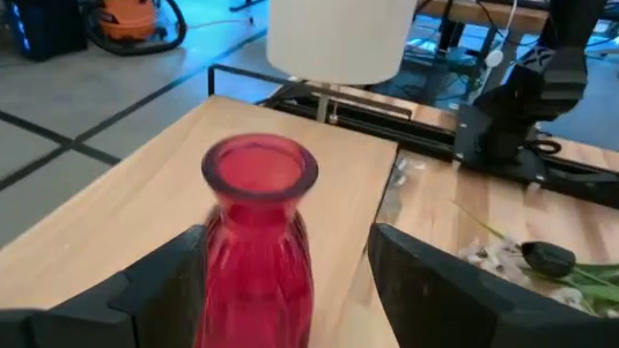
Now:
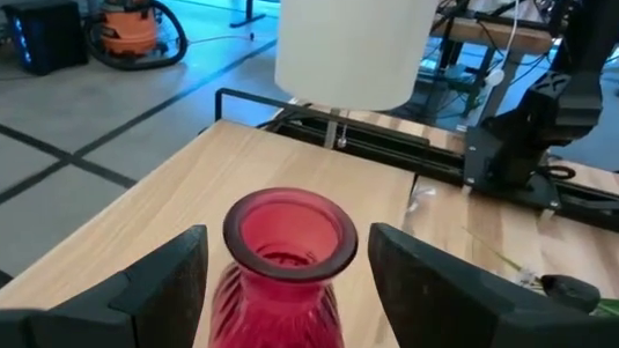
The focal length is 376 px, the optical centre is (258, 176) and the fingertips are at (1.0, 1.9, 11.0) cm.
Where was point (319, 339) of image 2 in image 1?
[290, 269]
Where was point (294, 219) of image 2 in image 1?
[265, 161]
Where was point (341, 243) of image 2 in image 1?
[304, 172]
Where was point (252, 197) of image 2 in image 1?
[228, 141]
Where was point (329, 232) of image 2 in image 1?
[294, 169]
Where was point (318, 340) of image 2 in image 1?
[288, 270]
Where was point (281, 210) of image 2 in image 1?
[254, 154]
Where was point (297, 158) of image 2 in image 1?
[287, 130]
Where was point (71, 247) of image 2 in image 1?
[59, 220]
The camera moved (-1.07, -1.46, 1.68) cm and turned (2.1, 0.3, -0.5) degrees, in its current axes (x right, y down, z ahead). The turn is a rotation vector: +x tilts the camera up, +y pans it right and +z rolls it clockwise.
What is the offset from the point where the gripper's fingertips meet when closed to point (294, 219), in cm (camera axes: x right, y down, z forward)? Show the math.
Same point in image 1: (265, 161)
Lens distortion: small
Without the rotation = (265, 161) rotated by (-2.1, -0.3, 0.5) degrees = (263, 175)
Shift in y = 175 − 219 = -44 px
Pixels from centre = 175 − 176 = -1 px
Depth = (focal length × move down − pixels from centre × move ahead) / shift = (376 × (-1.46) − (-1) × 1.68) / (-44) = (-548.96 − (-1.68)) / (-44) = -547.28 / (-44) = 12.4 cm
Right of the camera = (x − centre x) × depth / focal length = (294 − 258) × 12.4 / 376 = 1.2 cm
Down from the camera = (y − centre y) × depth / focal length = (219 − 176) × 12.4 / 376 = 1.4 cm
From the fingertips = (right, down, depth) − fingertips = (1.2, 1.4, 12.4) − (1.0, 1.9, 11.0) = (0.2, -0.5, 1.4) cm
Between the fingers? no
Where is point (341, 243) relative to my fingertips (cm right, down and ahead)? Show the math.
Same point in image 1: (304, 172)
Lens distortion: small
Without the rotation = (304, 172) rotated by (-2.1, -0.3, 0.5) degrees = (302, 186)
Shift in y = 186 − 243 = -57 px
Pixels from centre = 186 − 176 = 10 px
Depth = (focal length × move down − pixels from centre × move ahead) / shift = (376 × (-1.46) − 10 × 1.68) / (-57) = (-548.96 − 16.8) / (-57) = -565.76 / (-57) = 9.9 cm
Right of the camera = (x − centre x) × depth / focal length = (341 − 258) × 9.9 / 376 = 2.2 cm
Down from the camera = (y − centre y) × depth / focal length = (243 − 176) × 9.9 / 376 = 1.8 cm
From the fingertips = (right, down, depth) − fingertips = (2.2, 1.8, 9.9) − (1.0, 1.9, 11.0) = (1.2, -0.1, -1.1) cm
Between the fingers? yes
